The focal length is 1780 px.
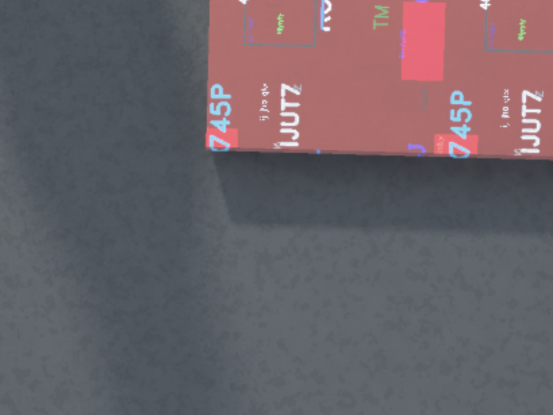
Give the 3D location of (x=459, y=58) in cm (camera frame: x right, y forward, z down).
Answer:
(5.0, 49.2, -4.1)

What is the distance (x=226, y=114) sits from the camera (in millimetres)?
495

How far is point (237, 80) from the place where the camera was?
49.5 cm

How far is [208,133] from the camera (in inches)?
19.51

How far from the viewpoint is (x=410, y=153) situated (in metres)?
0.49

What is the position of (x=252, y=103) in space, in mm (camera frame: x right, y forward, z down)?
(-7, 495, -29)

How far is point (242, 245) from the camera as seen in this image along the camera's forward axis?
51.4cm

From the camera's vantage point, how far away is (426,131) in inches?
19.42

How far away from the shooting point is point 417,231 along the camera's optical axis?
1.679ft

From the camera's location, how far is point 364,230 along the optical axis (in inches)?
20.17

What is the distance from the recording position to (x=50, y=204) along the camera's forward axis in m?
0.52
